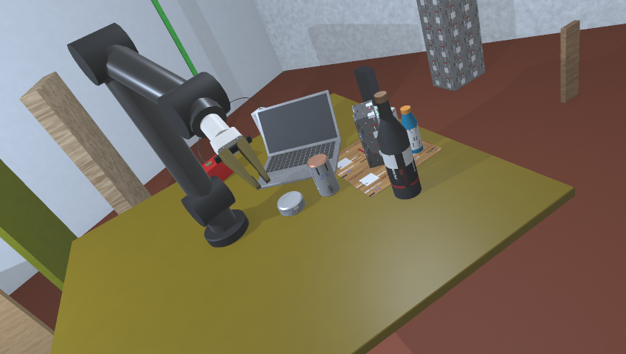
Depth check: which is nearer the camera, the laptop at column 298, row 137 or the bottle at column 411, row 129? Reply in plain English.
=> Of the bottle at column 411, row 129 and the laptop at column 298, row 137, the one nearer the lens is the bottle.
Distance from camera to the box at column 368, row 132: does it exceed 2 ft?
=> Yep.
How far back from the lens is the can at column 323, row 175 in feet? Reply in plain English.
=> The estimated depth of the can at column 323, row 175 from the camera is 3.6 ft.
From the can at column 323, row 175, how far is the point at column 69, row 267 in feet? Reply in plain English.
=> The 3D distance between the can at column 323, row 175 and the point at column 69, row 267 comes to 3.3 ft.
